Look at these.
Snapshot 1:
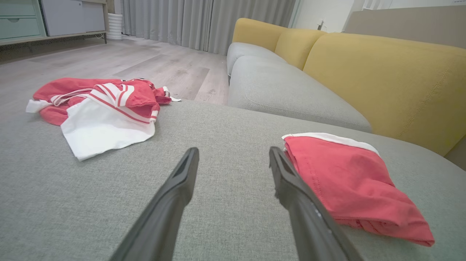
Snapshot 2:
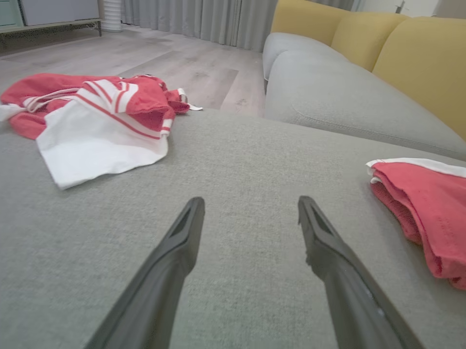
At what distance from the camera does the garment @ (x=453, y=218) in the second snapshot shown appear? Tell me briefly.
169 millimeters from the camera.
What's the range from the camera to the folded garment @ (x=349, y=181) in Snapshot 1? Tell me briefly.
Looks like 212 millimeters.
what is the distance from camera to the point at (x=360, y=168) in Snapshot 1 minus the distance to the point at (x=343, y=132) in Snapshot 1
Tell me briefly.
Something like -209 millimeters.
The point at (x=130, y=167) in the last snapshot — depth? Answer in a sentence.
The depth is 241 millimeters.
